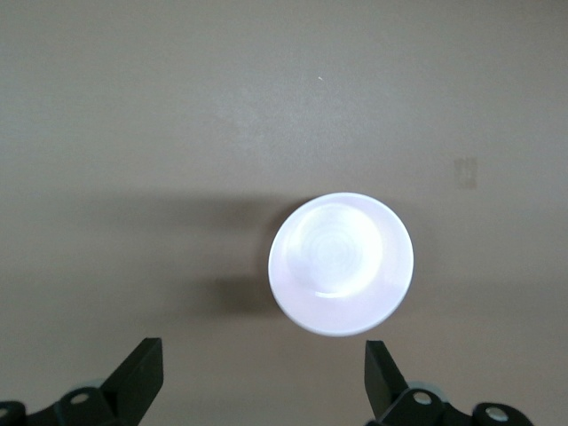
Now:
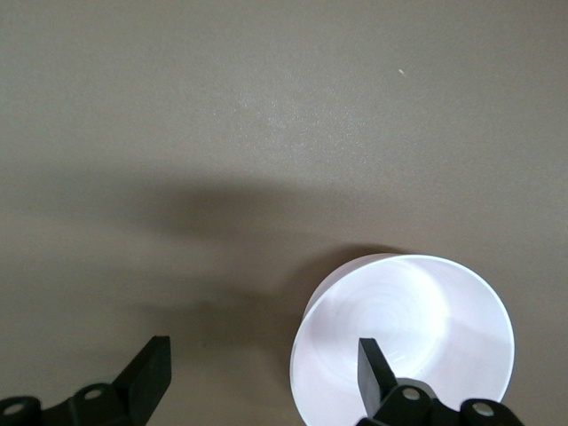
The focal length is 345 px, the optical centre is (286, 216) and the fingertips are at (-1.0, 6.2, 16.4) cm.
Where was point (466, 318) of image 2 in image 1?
[388, 240]
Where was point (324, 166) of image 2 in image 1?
[278, 148]
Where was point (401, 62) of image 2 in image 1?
[319, 71]
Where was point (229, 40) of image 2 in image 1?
[204, 75]
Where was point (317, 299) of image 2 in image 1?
[284, 242]
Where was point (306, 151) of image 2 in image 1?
[265, 139]
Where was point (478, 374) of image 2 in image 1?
[396, 278]
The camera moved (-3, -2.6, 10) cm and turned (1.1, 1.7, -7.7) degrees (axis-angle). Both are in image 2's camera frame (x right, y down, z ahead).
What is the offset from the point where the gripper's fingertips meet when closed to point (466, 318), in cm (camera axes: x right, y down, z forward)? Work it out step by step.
Match in image 1: (388, 240)
Lens distortion: small
With the camera's turn undone = (388, 240) rotated by (-1.1, -1.7, 7.7) degrees = (373, 259)
Shift in x = 373 - 466 = -93 px
Pixels from centre = 373 - 286 = 87 px
Depth = (focal length * move right - pixels from centre * move ahead) / shift = (345 * (-3) - 87 * 10) / (-93) = (-1035 - 870) / (-93) = -1905 / (-93) = 20.5 cm
Right of the camera = (x - centre x) * depth / focal length = (466 - 286) * 20.5 / 345 = 10.7 cm
Down from the camera = (y - centre y) * depth / focal length = (318 - 216) * 20.5 / 345 = 6.1 cm
Offset = (right, down, depth) - fingertips = (10.7, 6.1, 20.5) - (-1.0, 6.2, 16.4) = (11.7, -0.1, 4.1) cm
Between the fingers? no
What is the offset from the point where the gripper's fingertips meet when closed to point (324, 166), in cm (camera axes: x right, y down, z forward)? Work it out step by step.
Match in image 1: (278, 148)
Lens distortion: small
With the camera's turn undone = (278, 148) rotated by (-1.1, -1.7, 7.7) degrees = (277, 154)
Shift in x = 277 - 324 = -47 px
Pixels from centre = 277 - 286 = -9 px
Depth = (focal length * move right - pixels from centre * move ahead) / shift = (345 * (-3) - (-9) * 10) / (-47) = (-1035 - (-90)) / (-47) = -945 / (-47) = 20.1 cm
Right of the camera = (x - centre x) * depth / focal length = (324 - 286) * 20.1 / 345 = 2.2 cm
Down from the camera = (y - centre y) * depth / focal length = (166 - 216) * 20.1 / 345 = -2.9 cm
Offset = (right, down, depth) - fingertips = (2.2, -2.9, 20.1) - (-1.0, 6.2, 16.4) = (3.2, -9.1, 3.7) cm
Between the fingers? no
